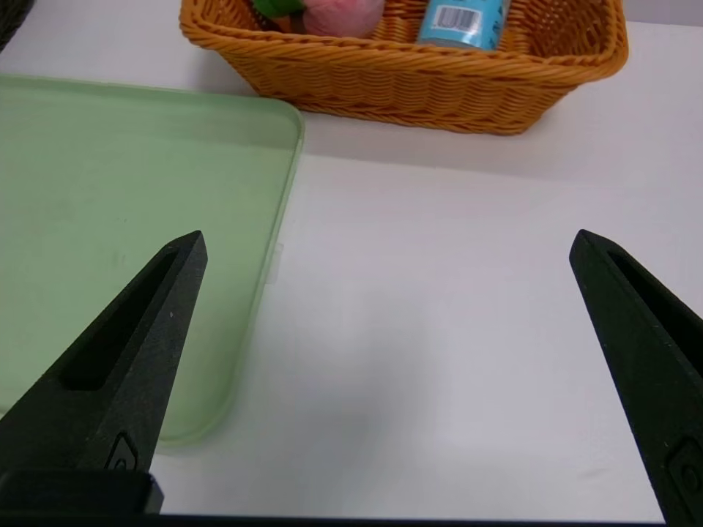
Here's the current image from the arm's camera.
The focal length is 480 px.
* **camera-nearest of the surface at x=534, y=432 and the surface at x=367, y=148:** the surface at x=534, y=432
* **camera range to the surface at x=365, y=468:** 25 centimetres
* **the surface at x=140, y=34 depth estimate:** 45 centimetres
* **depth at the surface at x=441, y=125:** 38 centimetres
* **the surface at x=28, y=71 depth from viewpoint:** 42 centimetres
